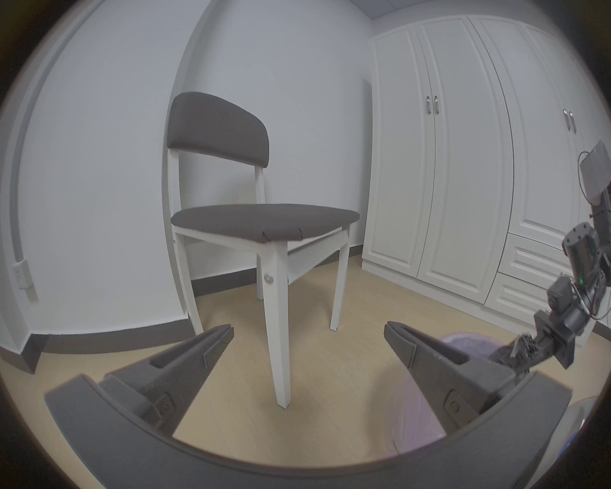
Along the viewing direction, how far away is the point at [335, 126]?
95.3cm
Along the viewing direction, how far away is the point at [267, 266]?
20.1cm
Along the viewing direction, how far away is the point at [354, 241]?
133.7cm
